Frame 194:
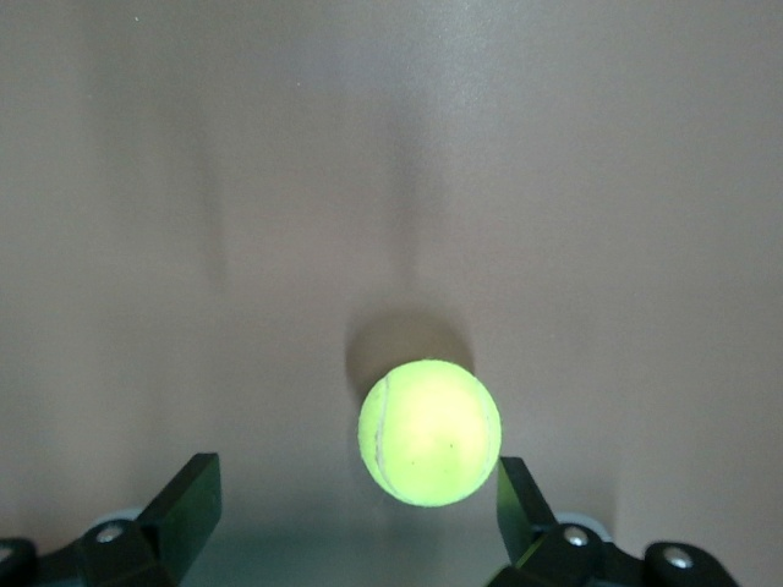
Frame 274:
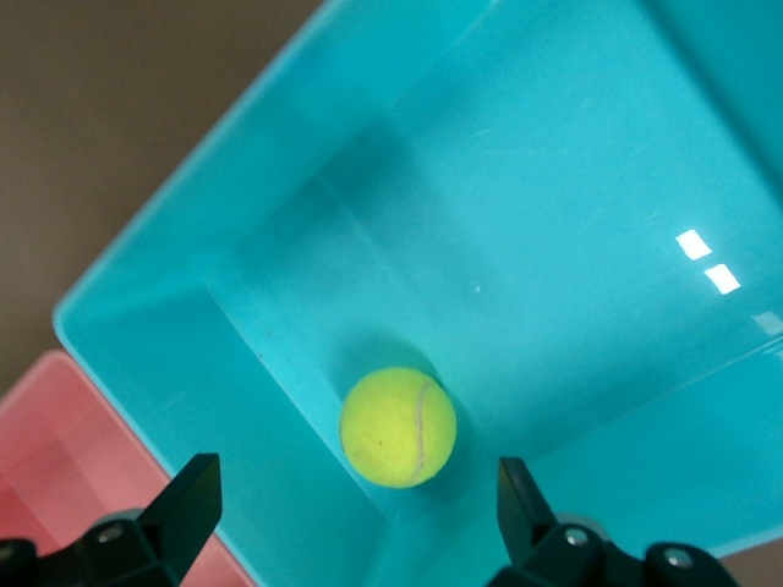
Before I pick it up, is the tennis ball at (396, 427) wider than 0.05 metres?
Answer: yes
